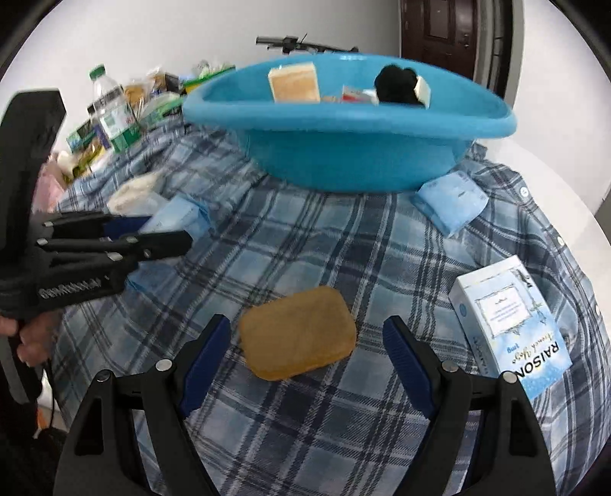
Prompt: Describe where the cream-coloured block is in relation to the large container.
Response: The cream-coloured block is in the blue basin.

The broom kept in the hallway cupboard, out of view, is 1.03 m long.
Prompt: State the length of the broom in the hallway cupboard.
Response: The broom is 1.03 m long.

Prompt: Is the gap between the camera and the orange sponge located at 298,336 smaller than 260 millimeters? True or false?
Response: True

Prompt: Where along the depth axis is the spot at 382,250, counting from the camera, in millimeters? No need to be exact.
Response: 154 millimeters

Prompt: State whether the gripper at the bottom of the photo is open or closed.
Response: The gripper is open.

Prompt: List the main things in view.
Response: Blue basin, tan bar, small box, blue packet, plastic bottle, plaid cloth, grippers, door

